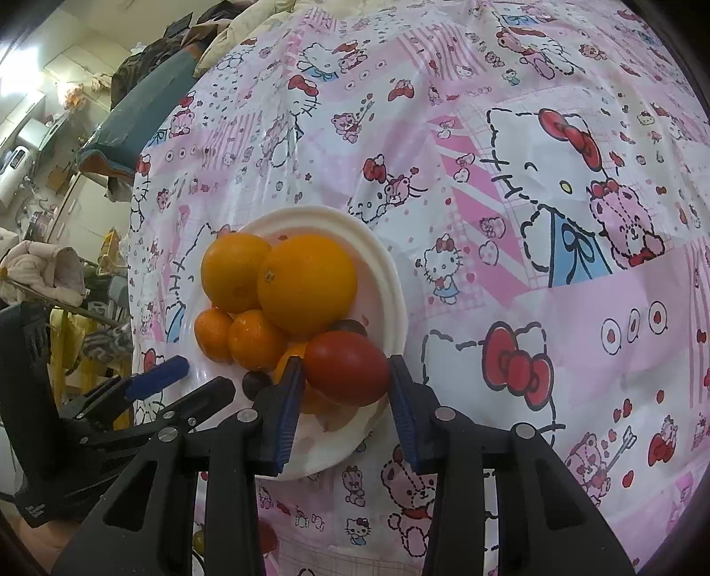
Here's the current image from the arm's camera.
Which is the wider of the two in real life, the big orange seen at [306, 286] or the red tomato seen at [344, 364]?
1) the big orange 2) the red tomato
1
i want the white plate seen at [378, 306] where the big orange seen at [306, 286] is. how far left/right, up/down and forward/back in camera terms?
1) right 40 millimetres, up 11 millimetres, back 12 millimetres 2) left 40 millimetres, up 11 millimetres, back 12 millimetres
2
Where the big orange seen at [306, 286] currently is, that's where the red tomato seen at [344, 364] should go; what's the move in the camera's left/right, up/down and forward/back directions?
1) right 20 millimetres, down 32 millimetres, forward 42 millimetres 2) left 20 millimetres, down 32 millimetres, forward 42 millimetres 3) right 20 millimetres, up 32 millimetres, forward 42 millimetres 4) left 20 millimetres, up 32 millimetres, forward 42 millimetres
4
